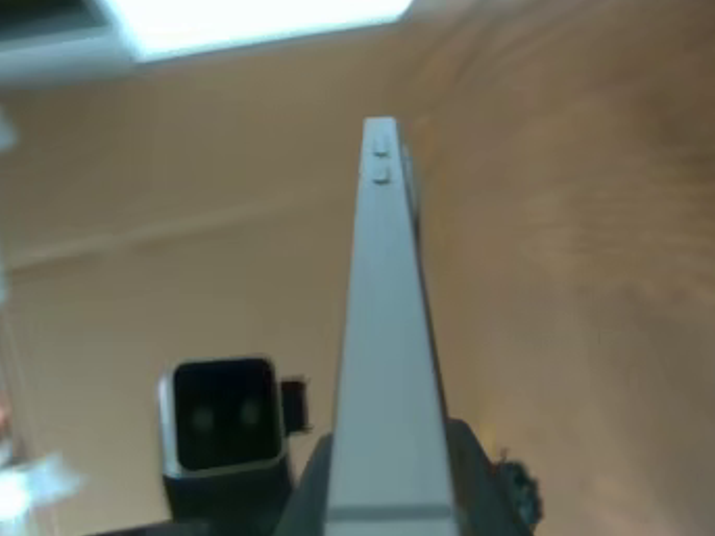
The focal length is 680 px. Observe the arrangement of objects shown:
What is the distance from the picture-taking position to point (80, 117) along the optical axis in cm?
87.3

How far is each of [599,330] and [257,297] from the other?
0.50 meters

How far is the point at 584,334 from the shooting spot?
56.4 cm

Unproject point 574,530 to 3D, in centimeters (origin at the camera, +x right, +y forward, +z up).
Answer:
(22.1, 69.6, -26.6)

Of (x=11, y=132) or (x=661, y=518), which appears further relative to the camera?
(x=11, y=132)

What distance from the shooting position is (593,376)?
0.56m

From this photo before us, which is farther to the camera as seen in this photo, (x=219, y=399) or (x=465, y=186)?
(x=465, y=186)

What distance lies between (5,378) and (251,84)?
493mm

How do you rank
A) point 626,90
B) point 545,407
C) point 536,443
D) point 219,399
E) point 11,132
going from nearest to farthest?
point 219,399, point 626,90, point 545,407, point 536,443, point 11,132

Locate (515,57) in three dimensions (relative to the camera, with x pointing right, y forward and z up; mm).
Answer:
(136, 567, 181)

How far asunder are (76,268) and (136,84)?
25.1cm

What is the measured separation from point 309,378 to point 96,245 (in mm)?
330

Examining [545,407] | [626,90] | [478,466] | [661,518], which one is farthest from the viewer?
[545,407]

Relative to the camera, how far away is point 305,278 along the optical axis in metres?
0.92

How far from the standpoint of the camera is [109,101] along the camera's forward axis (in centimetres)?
87.6

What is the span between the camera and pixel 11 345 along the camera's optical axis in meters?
0.88

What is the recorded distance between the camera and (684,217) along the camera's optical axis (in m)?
0.39

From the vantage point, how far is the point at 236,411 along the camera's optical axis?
0.843ft

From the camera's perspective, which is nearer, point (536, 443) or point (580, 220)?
point (580, 220)

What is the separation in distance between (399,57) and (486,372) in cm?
44.4

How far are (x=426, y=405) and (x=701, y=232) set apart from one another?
35.3 centimetres

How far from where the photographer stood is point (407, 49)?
0.90m

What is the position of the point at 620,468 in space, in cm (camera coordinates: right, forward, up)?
(21.6, 55.7, -16.3)
